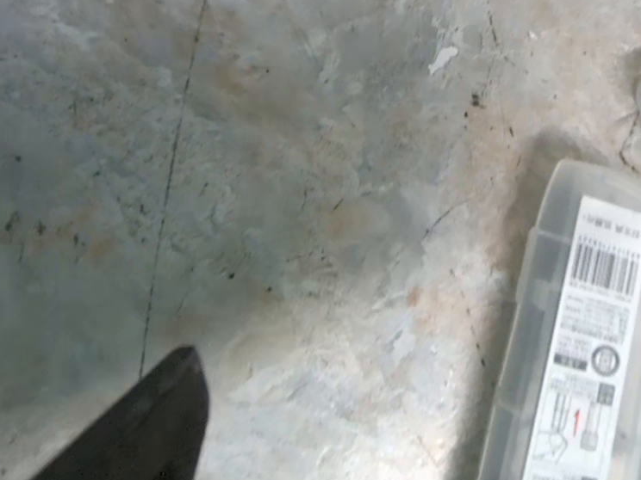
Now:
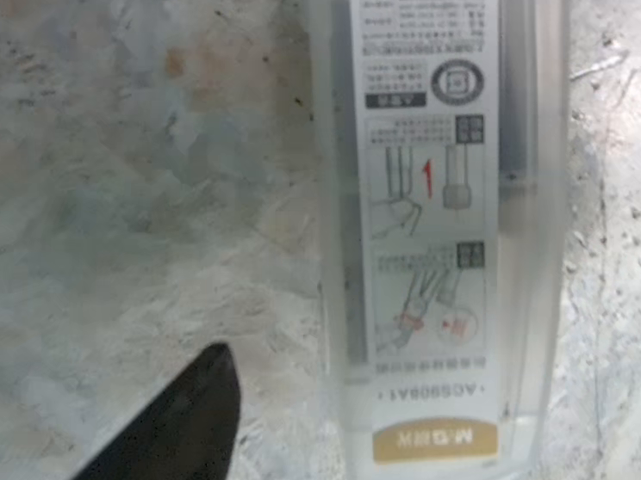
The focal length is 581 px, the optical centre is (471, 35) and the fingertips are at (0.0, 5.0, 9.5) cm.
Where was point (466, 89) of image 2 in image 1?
[609, 366]
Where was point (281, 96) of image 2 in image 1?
[468, 339]
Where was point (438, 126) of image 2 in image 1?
[589, 387]
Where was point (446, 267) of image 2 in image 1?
out of view
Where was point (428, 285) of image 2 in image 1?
out of view
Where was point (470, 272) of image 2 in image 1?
out of view
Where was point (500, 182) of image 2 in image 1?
[615, 438]
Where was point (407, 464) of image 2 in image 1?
out of view
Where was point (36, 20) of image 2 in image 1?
[345, 242]
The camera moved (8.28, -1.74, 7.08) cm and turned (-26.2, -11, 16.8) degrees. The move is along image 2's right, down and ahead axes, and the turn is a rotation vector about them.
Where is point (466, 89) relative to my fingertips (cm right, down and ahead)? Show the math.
In image 1: (609, 366)
Lens distortion: small
Corrected for the turn = (609, 366) rotated by (26.2, 11, -16.8) degrees = (759, 20)
Parallax in x = 759 - 466 = 293 px
Pixels from centre = 759 - 471 = 288 px
Depth = (focal length * move right - pixels from centre * move ahead) / parallax = (581 * 8.28 - 288 * 7.08) / 293 = (4810.68 - 2039.04) / 293 = 2771.64 / 293 = 9.5 cm
Right of the camera = (x - centre x) * depth / focal length = (466 - 471) * 9.5 / 581 = -0.1 cm
Down from the camera = (y - centre y) * depth / focal length = (89 - 35) * 9.5 / 581 = 0.9 cm
From the fingertips = (right, down, depth) - fingertips = (-0.1, 0.9, 9.5) - (0.0, 5.0, 9.5) = (-0.1, -4.1, 0.0) cm
Between the fingers? no
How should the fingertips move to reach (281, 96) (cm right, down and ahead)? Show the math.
In image 1: (468, 339)
Lens distortion: small
Corrected for the turn = (468, 339) rotated by (26.2, 11, -16.8) degrees = (619, 29)
Parallax in x = 619 - 281 = 338 px
Pixels from centre = 619 - 471 = 148 px
Depth = (focal length * move right - pixels from centre * move ahead) / parallax = (581 * 8.28 - 148 * 7.08) / 338 = (4810.68 - 1047.84) / 338 = 3762.84 / 338 = 11.1 cm
Right of the camera = (x - centre x) * depth / focal length = (281 - 471) * 11.1 / 581 = -3.6 cm
Down from the camera = (y - centre y) * depth / focal length = (96 - 35) * 11.1 / 581 = 1.2 cm
From the fingertips = (right, down, depth) - fingertips = (-3.6, 1.2, 11.1) - (0.0, 5.0, 9.5) = (-3.6, -3.8, 1.6) cm
Between the fingers? no
